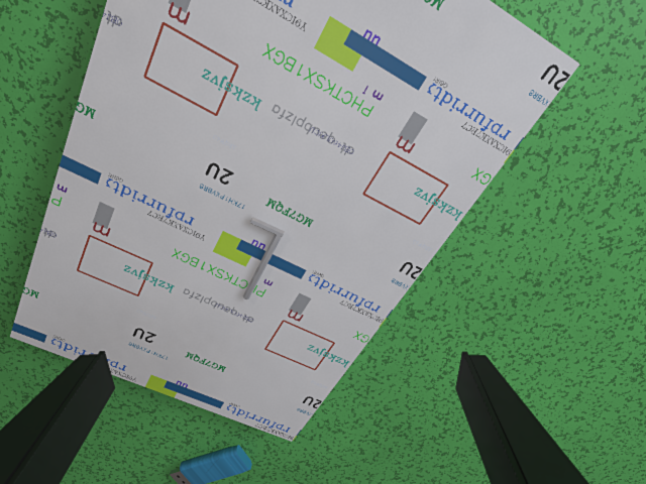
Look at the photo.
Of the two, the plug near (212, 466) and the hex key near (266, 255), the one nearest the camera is the hex key.
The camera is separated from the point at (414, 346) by 232 mm.
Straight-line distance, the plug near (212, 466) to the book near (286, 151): 206 mm.
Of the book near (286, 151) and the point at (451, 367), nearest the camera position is the book near (286, 151).
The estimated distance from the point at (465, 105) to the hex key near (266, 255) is 99 mm.
